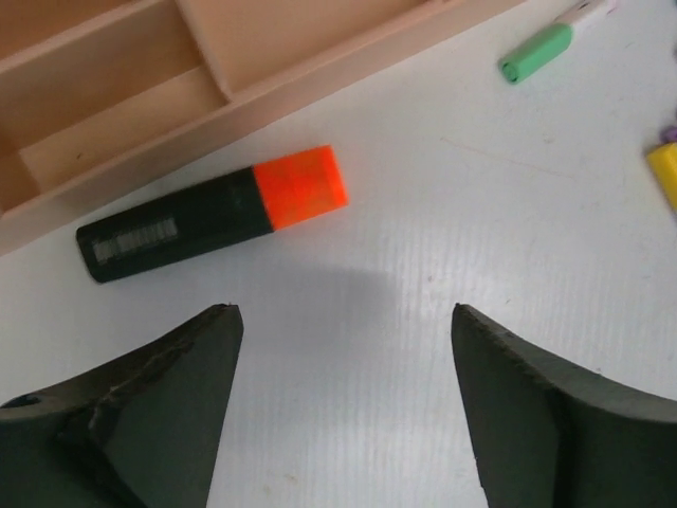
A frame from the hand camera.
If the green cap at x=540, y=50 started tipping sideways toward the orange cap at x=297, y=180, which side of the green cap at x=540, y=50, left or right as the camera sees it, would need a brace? Left
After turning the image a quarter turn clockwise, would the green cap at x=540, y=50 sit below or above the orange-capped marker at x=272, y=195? Below
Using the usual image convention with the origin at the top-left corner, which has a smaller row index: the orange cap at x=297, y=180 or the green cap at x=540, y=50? The green cap
